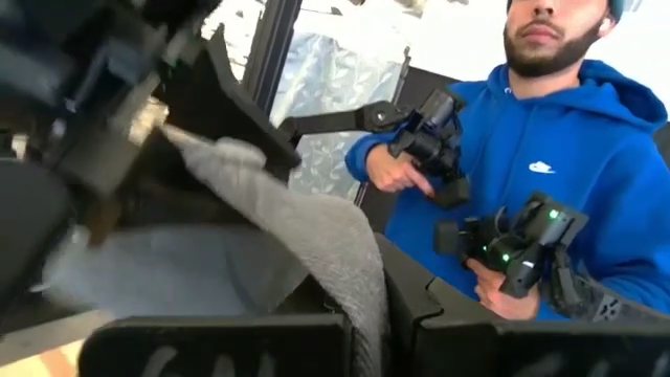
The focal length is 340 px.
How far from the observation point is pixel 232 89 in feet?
0.561

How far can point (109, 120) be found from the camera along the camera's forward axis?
0.419 feet

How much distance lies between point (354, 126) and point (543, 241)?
36.0 cm

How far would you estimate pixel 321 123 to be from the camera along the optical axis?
645mm

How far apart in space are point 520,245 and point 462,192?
0.566 ft

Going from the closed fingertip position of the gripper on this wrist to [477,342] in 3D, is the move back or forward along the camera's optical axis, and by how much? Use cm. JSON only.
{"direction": "back", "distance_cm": 6.9}

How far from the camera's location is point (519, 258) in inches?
19.43

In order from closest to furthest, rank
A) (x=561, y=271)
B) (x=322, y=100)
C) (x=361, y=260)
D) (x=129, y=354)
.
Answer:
(x=129, y=354) → (x=361, y=260) → (x=561, y=271) → (x=322, y=100)

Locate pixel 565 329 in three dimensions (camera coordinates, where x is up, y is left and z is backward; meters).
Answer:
(-0.015, -0.024, -0.035)

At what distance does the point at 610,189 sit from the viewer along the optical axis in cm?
59.2

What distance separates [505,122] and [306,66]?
2031mm

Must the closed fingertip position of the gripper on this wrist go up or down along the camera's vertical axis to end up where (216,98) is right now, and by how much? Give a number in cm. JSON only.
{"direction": "up", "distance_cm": 6.6}

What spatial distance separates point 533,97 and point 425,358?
76.6 cm

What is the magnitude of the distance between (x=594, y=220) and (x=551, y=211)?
0.190 meters

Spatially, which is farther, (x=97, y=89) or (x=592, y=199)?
(x=592, y=199)

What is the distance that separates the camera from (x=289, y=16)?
0.425 metres

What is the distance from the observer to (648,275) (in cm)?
54.9

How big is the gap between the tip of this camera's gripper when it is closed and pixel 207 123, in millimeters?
121

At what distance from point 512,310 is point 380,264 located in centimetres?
53.1

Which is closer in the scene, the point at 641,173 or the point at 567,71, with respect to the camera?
the point at 641,173

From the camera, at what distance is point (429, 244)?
720mm

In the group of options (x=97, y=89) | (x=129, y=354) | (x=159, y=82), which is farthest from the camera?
(x=159, y=82)

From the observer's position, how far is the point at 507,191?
0.660 metres

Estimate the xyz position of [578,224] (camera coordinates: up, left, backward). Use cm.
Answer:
(-4.8, -34.8, -48.5)

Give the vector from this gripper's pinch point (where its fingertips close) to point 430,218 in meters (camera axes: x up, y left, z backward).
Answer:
(-0.039, -0.191, -0.623)

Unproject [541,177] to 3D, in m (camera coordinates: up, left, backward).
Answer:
(0.026, -0.386, -0.636)
